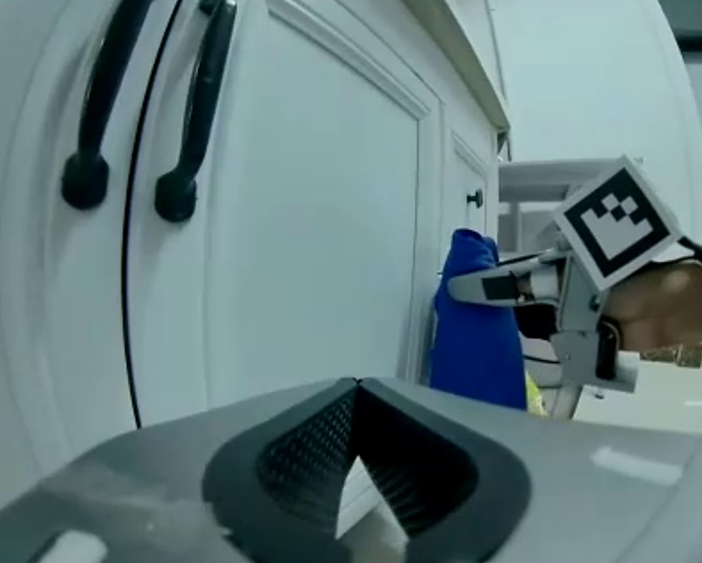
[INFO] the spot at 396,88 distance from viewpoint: 0.218 meters
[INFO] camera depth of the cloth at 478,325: 0.247 meters
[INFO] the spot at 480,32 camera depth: 1.141 meters
